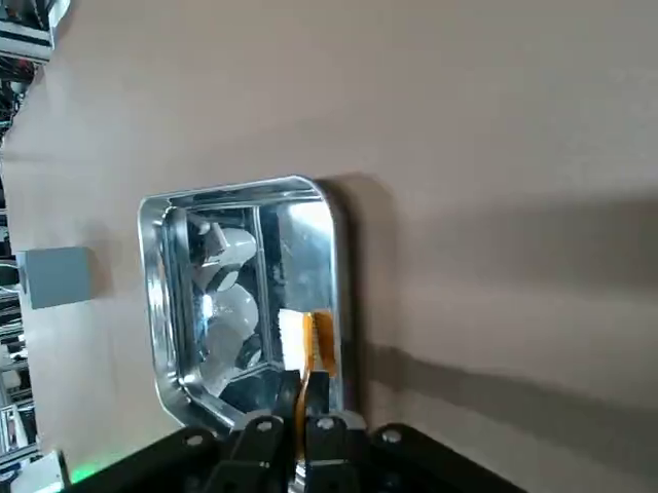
Q: Camera distance of the spot at pixel column 37, row 232?
A: 100.4 centimeters
Q: For this image, is the camera closer to the spot at pixel column 200, row 471 or not, when compared with the spot at pixel column 187, row 153? Reply YES or NO.
A: YES
Q: Kindly provide the distance between the spot at pixel column 468, row 97 and the spot at pixel column 598, row 106.
A: 4.6 centimeters
Q: What's the camera's distance to the spot at pixel column 468, row 97?
A: 15.5 centimeters
Q: Of the two, the spot at pixel column 440, row 285 and the spot at pixel column 247, row 69, which is closest to the camera?
A: the spot at pixel column 440, row 285
Q: i need the depth for the spot at pixel column 598, row 106
A: 12.4 centimeters
Q: What is the direct line distance between the spot at pixel column 247, row 69 and the spot at pixel column 440, row 285?
A: 19.2 centimeters
